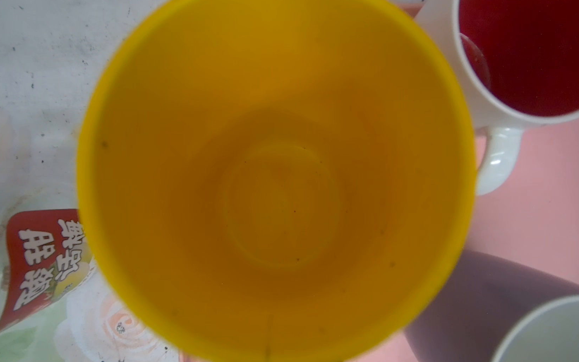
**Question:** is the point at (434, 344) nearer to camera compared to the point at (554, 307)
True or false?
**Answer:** false

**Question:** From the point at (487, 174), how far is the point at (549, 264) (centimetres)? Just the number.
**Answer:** 13.6

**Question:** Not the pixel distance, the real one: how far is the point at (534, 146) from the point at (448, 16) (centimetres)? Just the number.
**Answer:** 15.4

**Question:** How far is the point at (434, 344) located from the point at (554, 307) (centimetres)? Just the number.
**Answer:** 5.6

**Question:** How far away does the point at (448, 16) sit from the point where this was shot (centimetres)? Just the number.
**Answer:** 10.0

